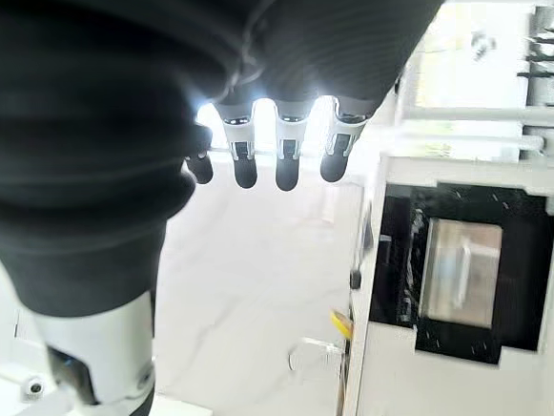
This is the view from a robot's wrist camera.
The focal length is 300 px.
Compare the depth of pixel [65, 352] and pixel [511, 367]. Which is farther?
Answer: pixel [511, 367]
Depth reading at pixel [249, 48]? (in cm)
Answer: 6.5 cm
Which is nearest the camera out of pixel [356, 125] and pixel [84, 128]?
Answer: pixel [84, 128]
What is the distance between the camera and pixel [112, 110]? (in cm)
Answer: 4.7 cm
What's the range from the camera to pixel [163, 113]? (in cm)
Answer: 5.4 cm
